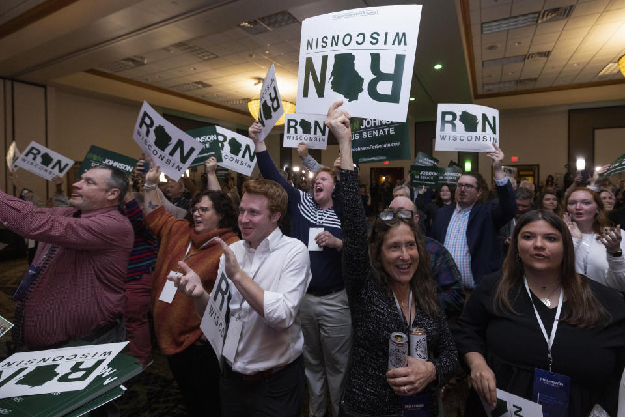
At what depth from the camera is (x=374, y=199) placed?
15.0 meters

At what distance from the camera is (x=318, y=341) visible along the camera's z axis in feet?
7.98

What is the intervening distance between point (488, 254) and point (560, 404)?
169cm

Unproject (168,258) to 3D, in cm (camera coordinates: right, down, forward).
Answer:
(-88, 30, 220)

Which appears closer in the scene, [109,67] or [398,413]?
[398,413]

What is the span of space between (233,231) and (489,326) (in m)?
1.55

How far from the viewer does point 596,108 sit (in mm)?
12656

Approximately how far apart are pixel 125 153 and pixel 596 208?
42.2ft

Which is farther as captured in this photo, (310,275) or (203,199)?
(203,199)

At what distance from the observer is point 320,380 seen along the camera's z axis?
96.2 inches

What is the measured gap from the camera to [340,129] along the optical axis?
1575 mm

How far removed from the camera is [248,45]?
7902 mm

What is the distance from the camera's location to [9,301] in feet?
15.6

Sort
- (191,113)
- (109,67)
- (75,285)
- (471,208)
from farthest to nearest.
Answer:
(191,113), (109,67), (471,208), (75,285)

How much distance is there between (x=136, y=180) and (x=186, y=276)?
4137mm

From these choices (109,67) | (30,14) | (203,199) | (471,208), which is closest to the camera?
(203,199)

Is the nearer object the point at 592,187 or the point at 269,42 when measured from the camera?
the point at 592,187

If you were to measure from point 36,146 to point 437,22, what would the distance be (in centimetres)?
610

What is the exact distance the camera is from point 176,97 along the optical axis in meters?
11.9

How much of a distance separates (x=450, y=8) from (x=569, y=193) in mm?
4075

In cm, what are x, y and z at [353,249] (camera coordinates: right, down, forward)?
(17, 17, 151)

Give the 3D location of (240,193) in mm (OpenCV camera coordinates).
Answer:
(-2845, -579, 14281)

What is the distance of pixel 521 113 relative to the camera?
45.3ft
